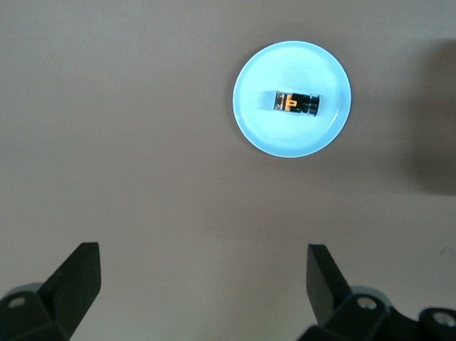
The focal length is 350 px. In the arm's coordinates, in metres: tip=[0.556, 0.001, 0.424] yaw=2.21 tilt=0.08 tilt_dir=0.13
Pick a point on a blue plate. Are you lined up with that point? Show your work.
Blue plate: pixel (298, 67)
Spot straight below the gripper: (229, 127)
Error right in the picture ~ 0.112 m
Error up in the picture ~ 0.096 m
Picture right, in the arm's axes = (cos(yaw), sin(yaw)) = (cos(2.21), sin(2.21)) = (-0.597, 0.803)
Picture up, in the arm's axes = (-sin(yaw), cos(yaw)) = (-0.803, -0.597)
Move = error right * picture right + error up * picture up = 0.112 * (-0.597, 0.803) + 0.096 * (-0.803, -0.597) = (-0.144, 0.033) m
Target = tip + move = (0.556, 0.001) + (-0.144, 0.033) = (0.412, 0.034) m
Distance to move = sqrt((-0.144)**2 + 0.033**2) = 0.148 m
Lined up (within 0.02 m)? 0.148 >= 0.02, so no
